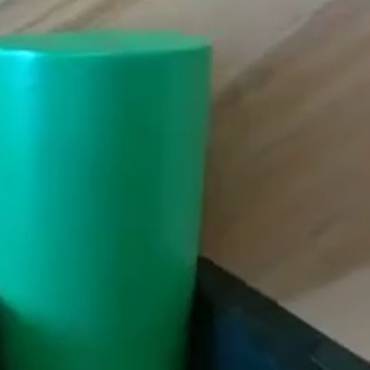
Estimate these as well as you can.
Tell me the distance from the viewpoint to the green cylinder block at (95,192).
Approx. 8 cm.

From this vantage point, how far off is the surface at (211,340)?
Approx. 9 cm.

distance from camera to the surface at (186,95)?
Approx. 8 cm.

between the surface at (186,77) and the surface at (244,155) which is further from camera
The surface at (244,155).

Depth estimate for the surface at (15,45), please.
Approx. 8 cm.

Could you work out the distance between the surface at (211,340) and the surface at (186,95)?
Approx. 3 cm.

